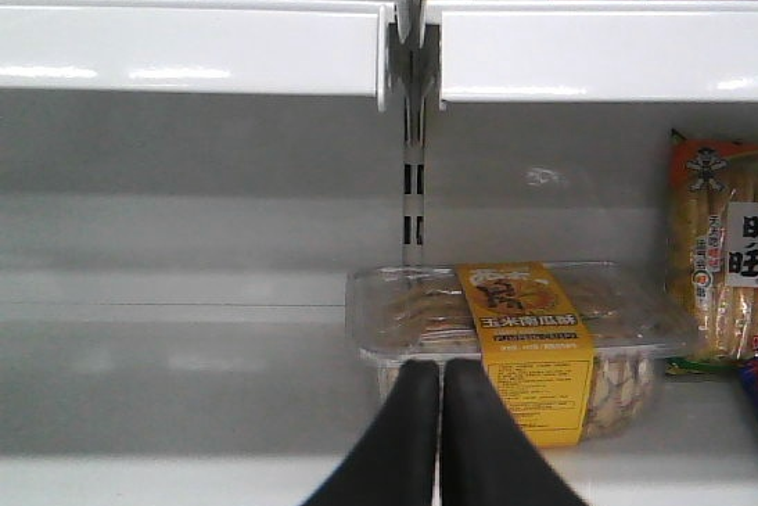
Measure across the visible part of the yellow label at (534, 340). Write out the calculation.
Real size ≈ 14.7 cm
Edges: (512, 263), (564, 445)
Size in the image = √((564 - 512)² + (445 - 263)²) = 189 px
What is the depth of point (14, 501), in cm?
43.1
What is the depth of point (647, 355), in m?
0.451
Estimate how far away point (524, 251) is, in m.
0.642
